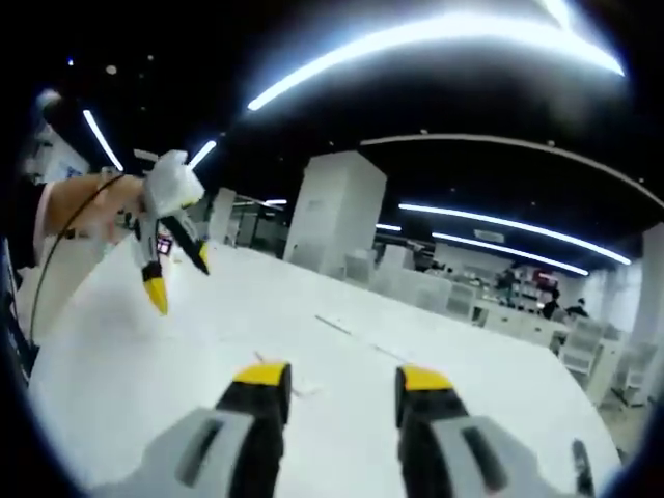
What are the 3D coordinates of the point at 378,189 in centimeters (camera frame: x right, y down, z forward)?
(68.8, -130.7, 370.6)

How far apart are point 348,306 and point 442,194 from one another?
163.44 inches

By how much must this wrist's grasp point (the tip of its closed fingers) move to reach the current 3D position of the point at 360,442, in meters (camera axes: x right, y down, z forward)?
(0.009, 0.115, 0.027)

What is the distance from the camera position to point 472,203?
376.6 cm

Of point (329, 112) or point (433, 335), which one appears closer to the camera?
point (433, 335)

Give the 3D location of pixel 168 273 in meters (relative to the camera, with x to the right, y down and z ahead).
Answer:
(-0.503, 0.032, 0.496)

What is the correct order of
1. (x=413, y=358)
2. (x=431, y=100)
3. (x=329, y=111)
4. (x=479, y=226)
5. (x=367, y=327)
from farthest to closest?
(x=479, y=226), (x=329, y=111), (x=431, y=100), (x=367, y=327), (x=413, y=358)

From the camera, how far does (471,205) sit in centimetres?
385.2

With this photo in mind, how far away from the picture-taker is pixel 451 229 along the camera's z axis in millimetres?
4327

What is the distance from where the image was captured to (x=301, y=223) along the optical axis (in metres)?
3.54

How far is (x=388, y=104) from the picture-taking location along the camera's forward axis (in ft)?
6.90

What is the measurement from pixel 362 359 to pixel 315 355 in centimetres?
8.0

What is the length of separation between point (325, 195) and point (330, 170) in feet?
1.52

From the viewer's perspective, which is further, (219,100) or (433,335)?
(219,100)

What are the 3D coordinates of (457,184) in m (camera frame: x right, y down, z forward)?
(2.174, -1.453, 3.440)

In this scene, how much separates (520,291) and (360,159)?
403.1cm

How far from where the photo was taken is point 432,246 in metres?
4.49

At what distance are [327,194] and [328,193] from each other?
0.02m

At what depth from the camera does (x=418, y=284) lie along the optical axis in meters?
1.15

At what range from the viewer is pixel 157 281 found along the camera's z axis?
0.21 metres

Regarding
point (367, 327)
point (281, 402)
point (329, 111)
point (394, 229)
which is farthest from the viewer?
point (394, 229)

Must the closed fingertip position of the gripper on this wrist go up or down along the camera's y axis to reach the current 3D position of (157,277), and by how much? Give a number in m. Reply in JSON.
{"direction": "up", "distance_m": 0.036}

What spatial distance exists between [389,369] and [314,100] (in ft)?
9.96

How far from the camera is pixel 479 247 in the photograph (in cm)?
403.7

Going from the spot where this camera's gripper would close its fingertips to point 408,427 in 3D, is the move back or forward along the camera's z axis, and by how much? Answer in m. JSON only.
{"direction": "back", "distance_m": 0.069}

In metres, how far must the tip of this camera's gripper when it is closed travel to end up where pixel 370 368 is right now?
0.22

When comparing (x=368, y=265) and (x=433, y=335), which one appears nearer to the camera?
(x=433, y=335)
